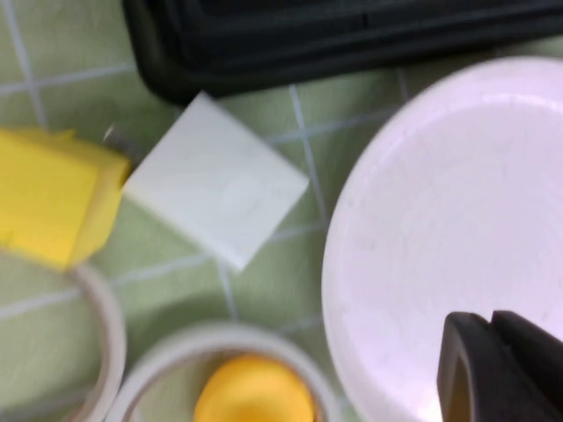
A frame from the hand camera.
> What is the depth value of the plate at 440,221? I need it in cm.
25.6 cm
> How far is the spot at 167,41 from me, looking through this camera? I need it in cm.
21.7 cm
